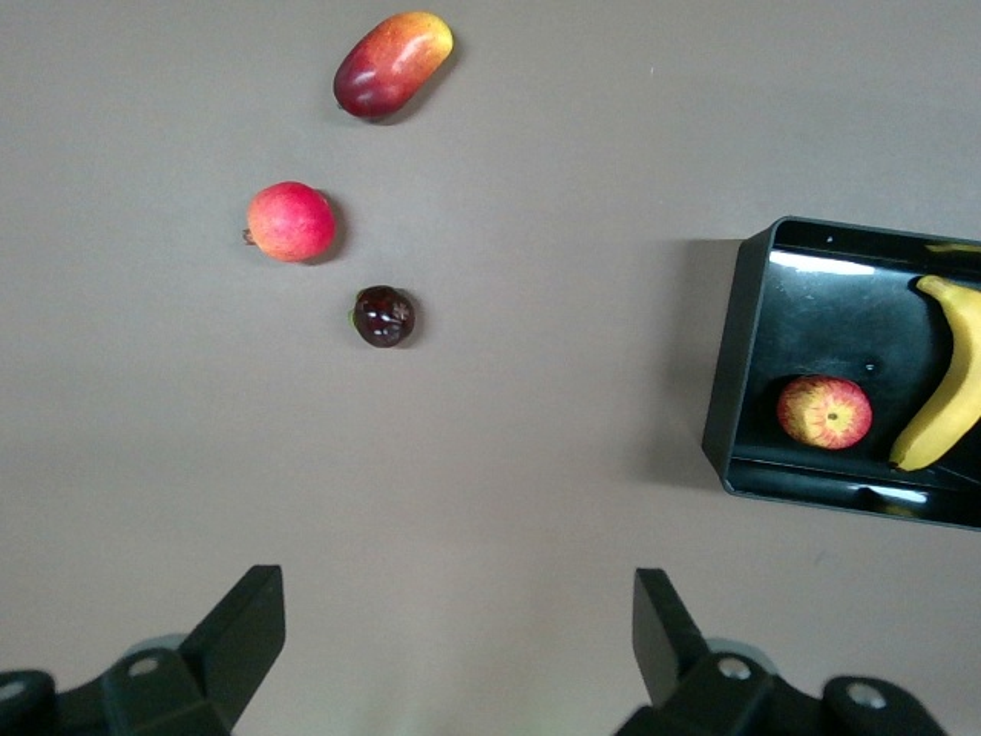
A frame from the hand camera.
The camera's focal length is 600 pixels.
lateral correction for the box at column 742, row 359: right
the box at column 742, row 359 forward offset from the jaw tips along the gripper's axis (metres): 0.353
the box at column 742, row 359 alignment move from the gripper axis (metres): right 0.223, then up 0.045
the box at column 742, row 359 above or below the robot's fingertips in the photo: above
